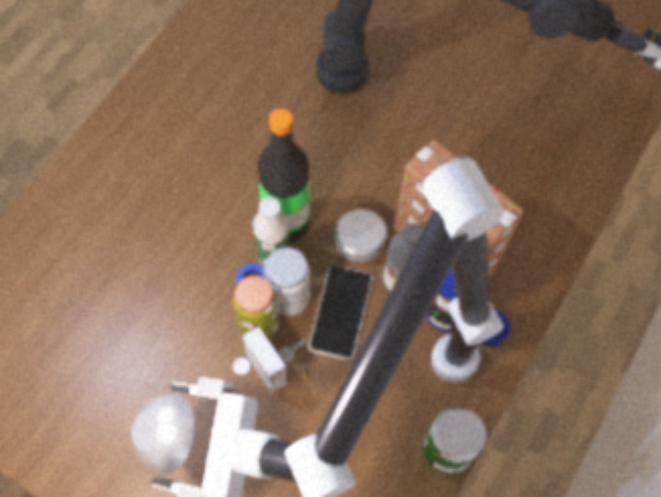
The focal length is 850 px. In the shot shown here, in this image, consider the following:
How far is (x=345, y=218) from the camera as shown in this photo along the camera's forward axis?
4.554 ft

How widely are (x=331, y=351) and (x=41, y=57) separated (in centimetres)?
158.5

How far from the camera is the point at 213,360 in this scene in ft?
4.30

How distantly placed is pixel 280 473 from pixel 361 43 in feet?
2.71

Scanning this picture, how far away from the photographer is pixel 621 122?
1525mm

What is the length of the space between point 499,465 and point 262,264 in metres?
0.92

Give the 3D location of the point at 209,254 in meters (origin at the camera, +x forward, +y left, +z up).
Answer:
(1.392, 0.199, -0.010)

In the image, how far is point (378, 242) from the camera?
137.0cm

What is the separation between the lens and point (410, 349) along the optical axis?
132.6 centimetres

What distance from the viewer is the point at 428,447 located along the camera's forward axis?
1201mm

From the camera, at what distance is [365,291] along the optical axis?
1360 mm

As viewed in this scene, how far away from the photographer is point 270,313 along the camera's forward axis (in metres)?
1.25

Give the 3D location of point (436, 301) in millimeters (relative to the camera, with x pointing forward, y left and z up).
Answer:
(1269, -160, -79)

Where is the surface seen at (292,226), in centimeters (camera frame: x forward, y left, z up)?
(135.3, 6.0, 3.5)

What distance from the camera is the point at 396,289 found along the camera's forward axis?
0.80m
